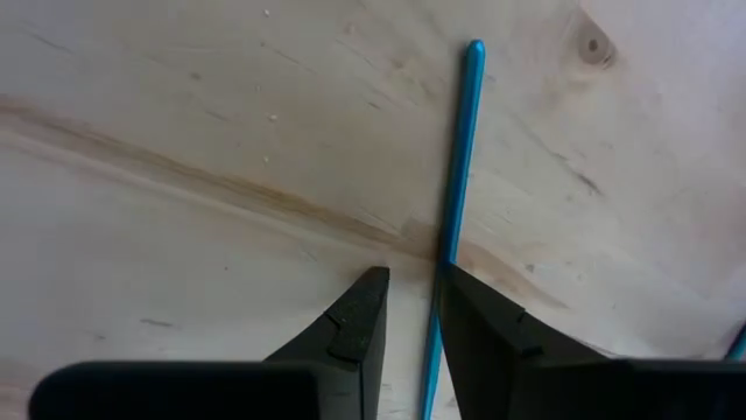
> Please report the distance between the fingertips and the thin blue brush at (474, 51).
Looks like 0.062 meters.
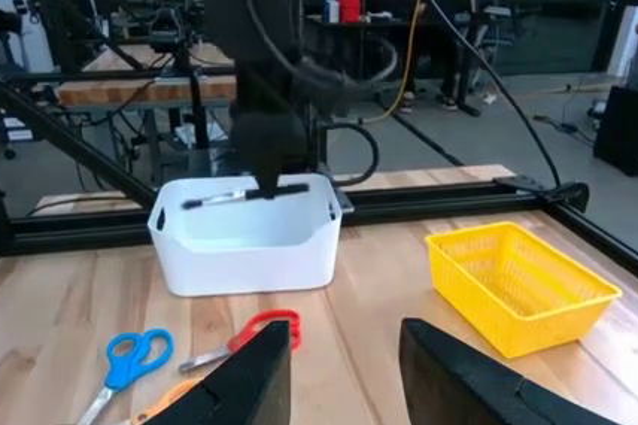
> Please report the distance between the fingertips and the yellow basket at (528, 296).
Looks like 0.446 meters.
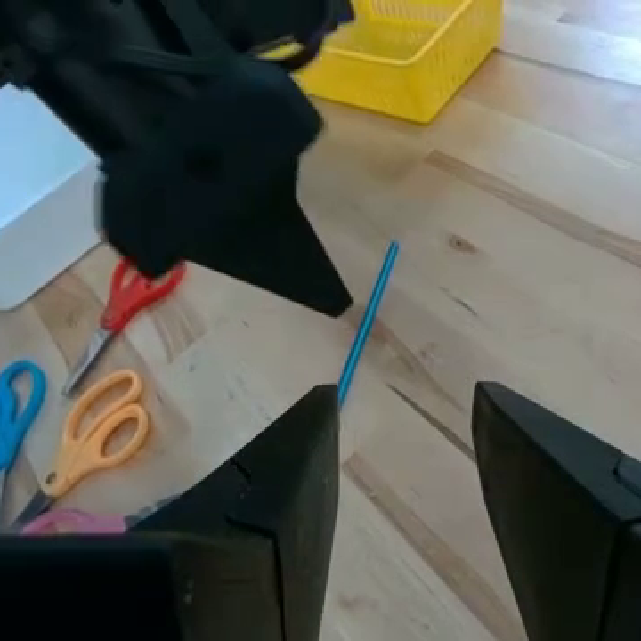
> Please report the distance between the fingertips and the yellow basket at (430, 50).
Looks like 0.285 meters.
